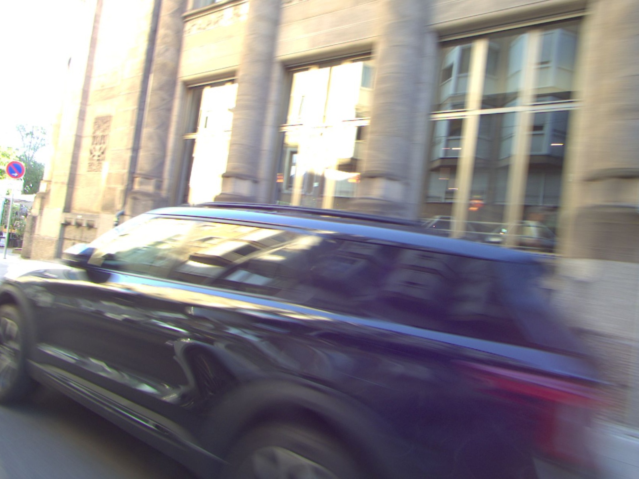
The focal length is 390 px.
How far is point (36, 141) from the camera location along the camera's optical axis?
54.4 meters

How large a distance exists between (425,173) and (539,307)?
219 inches

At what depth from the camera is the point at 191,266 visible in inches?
91.1

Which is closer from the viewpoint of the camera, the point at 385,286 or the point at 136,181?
the point at 385,286

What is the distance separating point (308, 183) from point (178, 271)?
20.9m

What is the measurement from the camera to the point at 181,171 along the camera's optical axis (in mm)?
10665

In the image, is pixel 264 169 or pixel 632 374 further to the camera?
pixel 264 169

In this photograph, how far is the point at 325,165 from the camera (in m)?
22.7

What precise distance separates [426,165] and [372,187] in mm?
1156

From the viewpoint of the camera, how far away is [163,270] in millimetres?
2522

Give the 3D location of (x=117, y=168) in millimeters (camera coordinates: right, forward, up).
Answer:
(-5328, 10452, 1805)

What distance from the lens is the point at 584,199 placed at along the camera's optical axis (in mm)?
5348

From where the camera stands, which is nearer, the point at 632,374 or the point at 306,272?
the point at 306,272

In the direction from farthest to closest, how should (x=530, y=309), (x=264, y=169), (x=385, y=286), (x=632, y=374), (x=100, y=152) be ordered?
(x=100, y=152) > (x=264, y=169) > (x=632, y=374) > (x=385, y=286) > (x=530, y=309)

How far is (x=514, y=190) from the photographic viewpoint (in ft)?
19.9

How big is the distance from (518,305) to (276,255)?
3.90 ft

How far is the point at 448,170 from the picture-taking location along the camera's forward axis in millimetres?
7592

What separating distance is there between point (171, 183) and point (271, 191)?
10.9ft

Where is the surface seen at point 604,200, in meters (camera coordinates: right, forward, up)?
(3.53, 4.89, 0.46)

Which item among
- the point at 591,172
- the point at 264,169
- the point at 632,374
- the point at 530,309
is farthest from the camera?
the point at 264,169

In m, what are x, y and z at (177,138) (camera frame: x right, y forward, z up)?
(-3.76, 10.47, 2.55)

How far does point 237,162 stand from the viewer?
8.37 m

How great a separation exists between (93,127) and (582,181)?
12211mm
